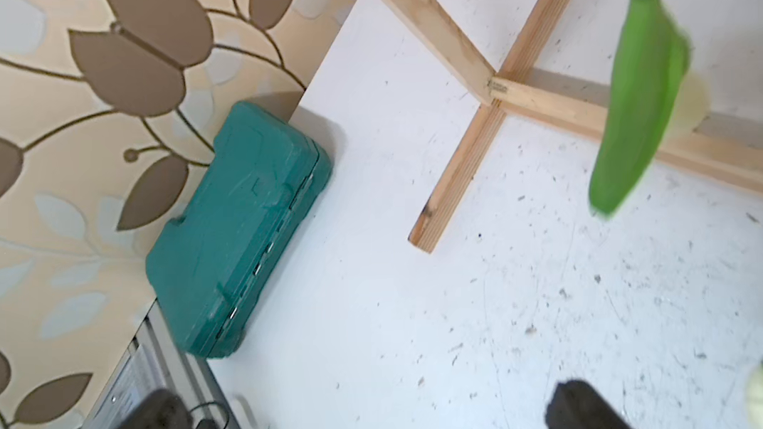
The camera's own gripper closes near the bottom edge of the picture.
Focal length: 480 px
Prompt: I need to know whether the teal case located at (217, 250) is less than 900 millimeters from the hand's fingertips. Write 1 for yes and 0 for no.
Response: 1

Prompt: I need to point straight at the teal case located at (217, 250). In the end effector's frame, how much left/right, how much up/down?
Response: 155 millimeters left, 236 millimeters down

